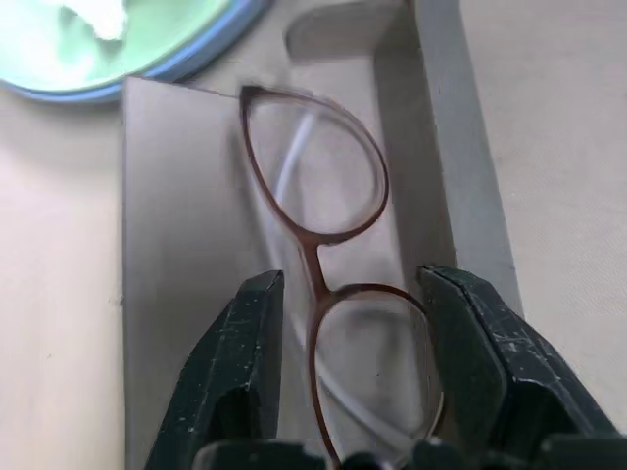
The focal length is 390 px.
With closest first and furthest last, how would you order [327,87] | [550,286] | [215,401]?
[215,401] → [550,286] → [327,87]

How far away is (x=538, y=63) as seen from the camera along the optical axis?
0.134 metres

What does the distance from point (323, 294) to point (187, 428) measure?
77 millimetres

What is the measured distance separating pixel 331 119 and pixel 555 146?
7.8 centimetres

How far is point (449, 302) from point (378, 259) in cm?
4.4

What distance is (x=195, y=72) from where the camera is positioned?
156mm

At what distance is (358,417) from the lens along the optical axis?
12.3 centimetres

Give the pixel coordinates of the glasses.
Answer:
(313, 259)

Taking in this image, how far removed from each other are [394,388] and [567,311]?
57 mm

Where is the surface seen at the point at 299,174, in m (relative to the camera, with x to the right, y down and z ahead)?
(-0.005, -0.023, 0.143)

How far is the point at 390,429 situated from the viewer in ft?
0.400

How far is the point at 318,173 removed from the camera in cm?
14.3

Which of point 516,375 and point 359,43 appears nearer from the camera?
point 516,375

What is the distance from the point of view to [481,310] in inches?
2.94

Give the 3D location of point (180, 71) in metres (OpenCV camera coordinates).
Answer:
(-0.052, -0.065, 0.151)

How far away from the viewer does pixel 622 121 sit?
125 millimetres

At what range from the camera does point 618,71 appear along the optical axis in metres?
0.128
